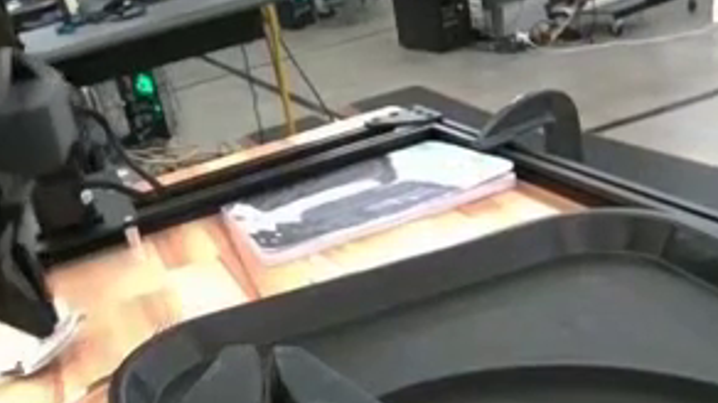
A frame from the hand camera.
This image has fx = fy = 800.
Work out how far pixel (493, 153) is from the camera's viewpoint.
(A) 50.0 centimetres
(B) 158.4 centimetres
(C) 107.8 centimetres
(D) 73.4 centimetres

D

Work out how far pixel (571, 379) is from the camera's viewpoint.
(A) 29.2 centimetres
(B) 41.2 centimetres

B

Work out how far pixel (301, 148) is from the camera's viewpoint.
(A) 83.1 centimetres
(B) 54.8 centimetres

A

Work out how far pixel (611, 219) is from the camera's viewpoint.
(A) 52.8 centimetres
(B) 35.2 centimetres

A

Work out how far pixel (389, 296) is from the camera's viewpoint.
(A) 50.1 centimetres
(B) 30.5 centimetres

A

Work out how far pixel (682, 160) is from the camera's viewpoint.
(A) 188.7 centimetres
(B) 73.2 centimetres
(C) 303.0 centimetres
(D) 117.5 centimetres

C

